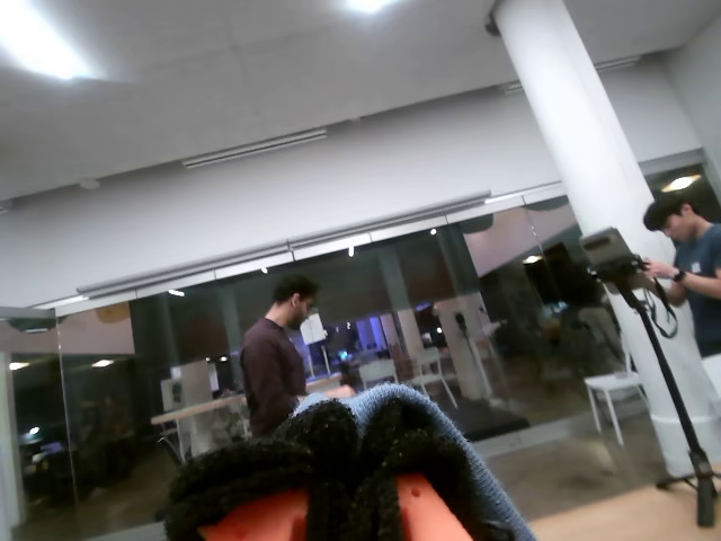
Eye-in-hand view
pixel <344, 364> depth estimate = 137.1 in
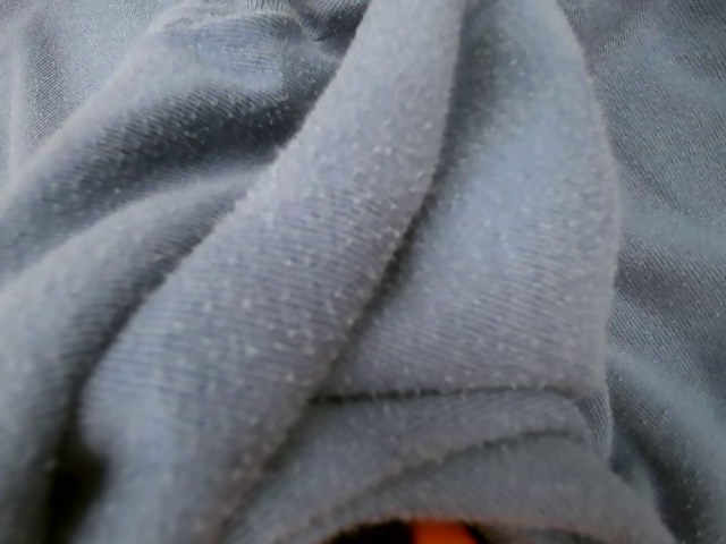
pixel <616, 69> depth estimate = 3.6 in
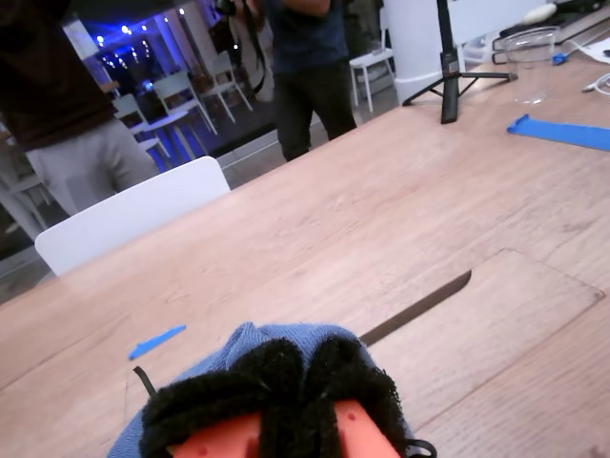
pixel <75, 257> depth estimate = 30.3 in
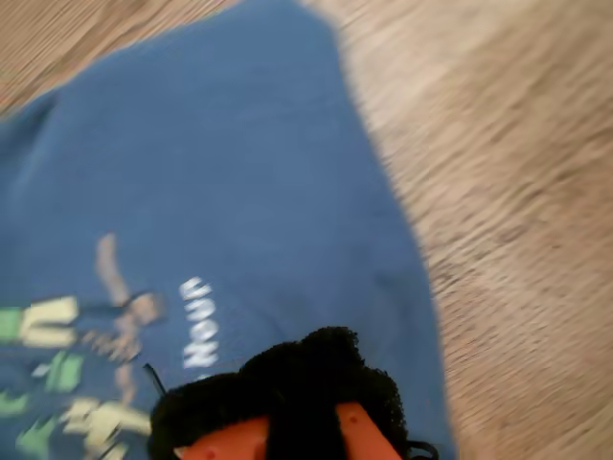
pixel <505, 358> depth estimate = 5.3 in
